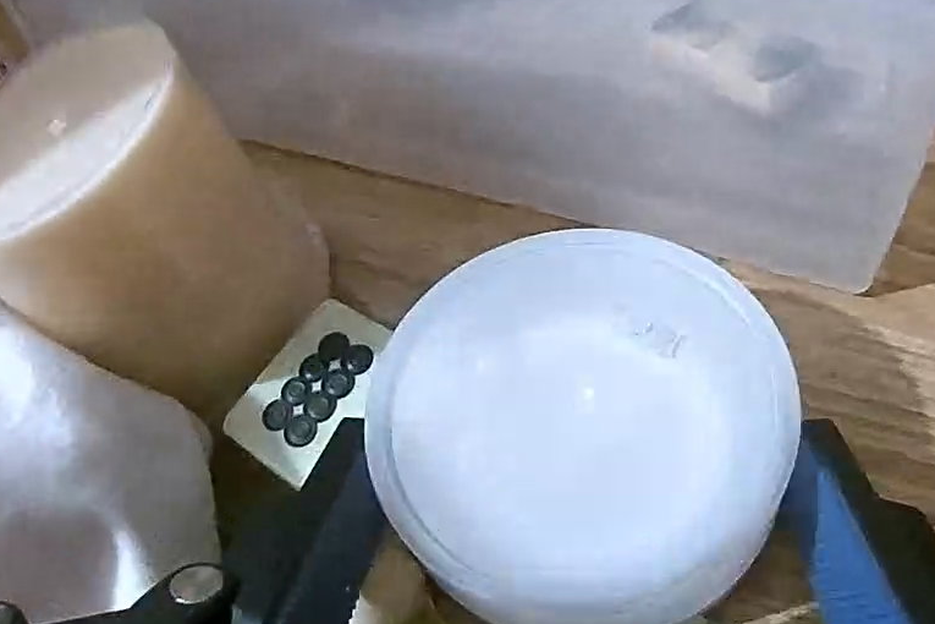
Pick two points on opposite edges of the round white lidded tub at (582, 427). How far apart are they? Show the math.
Physical size ≈ 6.3 cm
Opposite edges: (367, 437), (799, 437)
Size in the image = 799 − 367 = 432 px
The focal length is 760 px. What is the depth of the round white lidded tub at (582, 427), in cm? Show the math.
Distance from the camera = focal length × physical size ÷ size in the image = 760 × 6.3 ÷ 432 = 11.1 cm
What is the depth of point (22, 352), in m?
0.095
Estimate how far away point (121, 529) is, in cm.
8.8
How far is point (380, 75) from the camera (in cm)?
14.7
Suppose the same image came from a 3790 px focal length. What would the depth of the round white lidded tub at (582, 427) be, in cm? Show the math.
Distance from the camera = focal length × physical size ÷ size in the image = 3790 × 6.3 ÷ 432 = 55.3 cm
